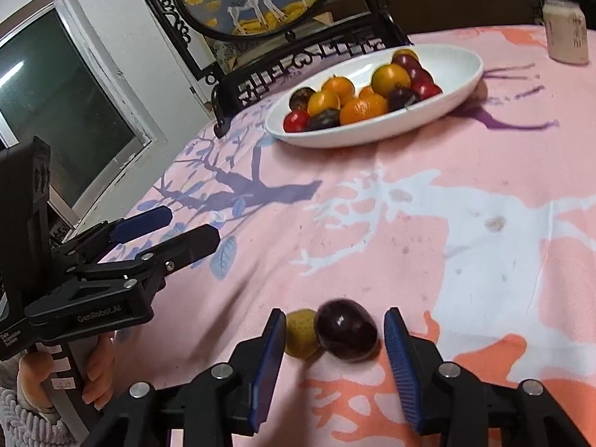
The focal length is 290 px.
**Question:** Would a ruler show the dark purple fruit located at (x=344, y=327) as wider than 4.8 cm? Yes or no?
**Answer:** no

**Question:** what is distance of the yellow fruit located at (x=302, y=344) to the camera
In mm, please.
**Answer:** Around 135 mm.

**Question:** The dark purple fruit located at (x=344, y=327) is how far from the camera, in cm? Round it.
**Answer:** I'd estimate 12 cm.

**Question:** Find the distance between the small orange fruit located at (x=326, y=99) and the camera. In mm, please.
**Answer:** About 279 mm.

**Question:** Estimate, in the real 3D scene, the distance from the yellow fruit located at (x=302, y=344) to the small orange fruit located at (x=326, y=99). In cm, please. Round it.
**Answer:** 25 cm or so.

